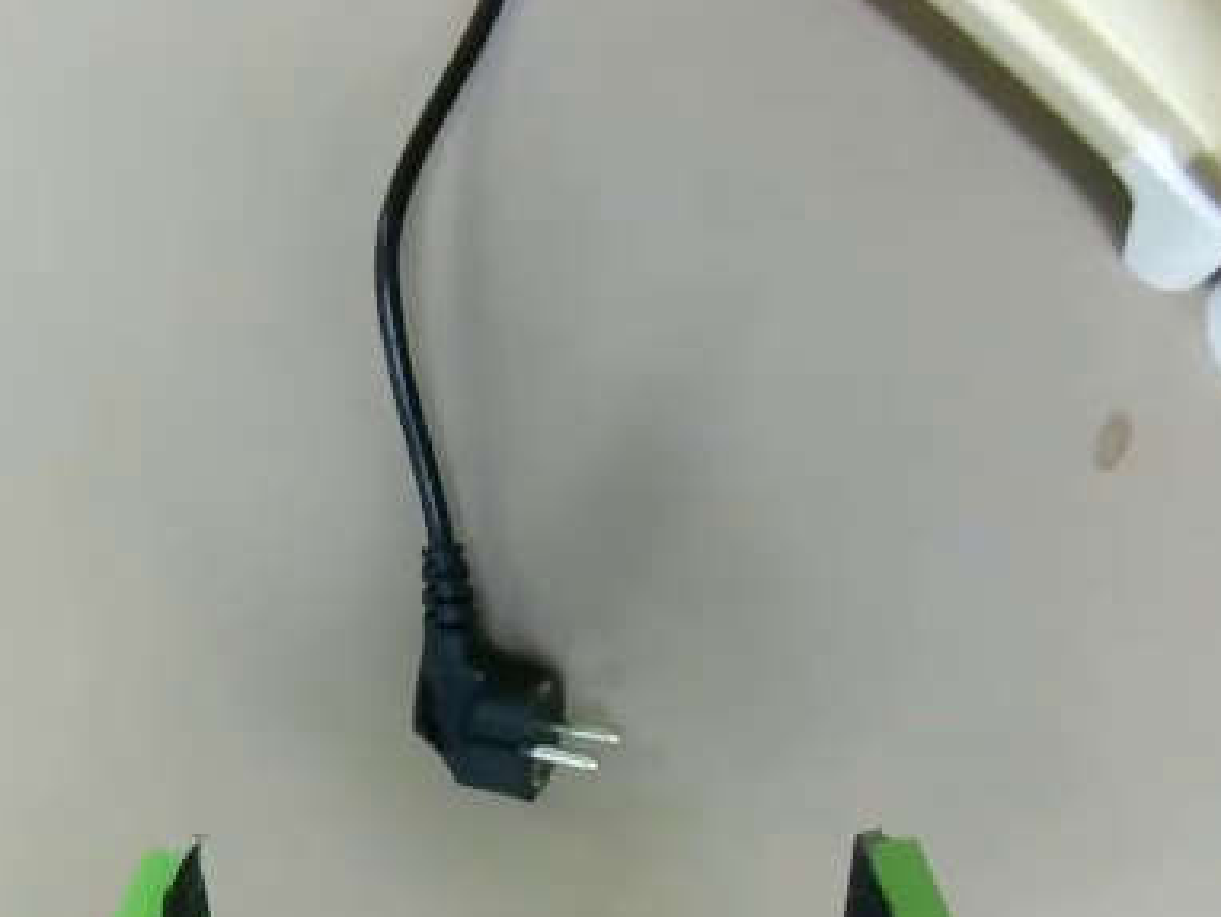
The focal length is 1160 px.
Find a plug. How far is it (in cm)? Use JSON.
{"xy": [487, 704], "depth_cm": 29.9}
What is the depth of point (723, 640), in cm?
31.4
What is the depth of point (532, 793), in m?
0.301
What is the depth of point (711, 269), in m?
0.304
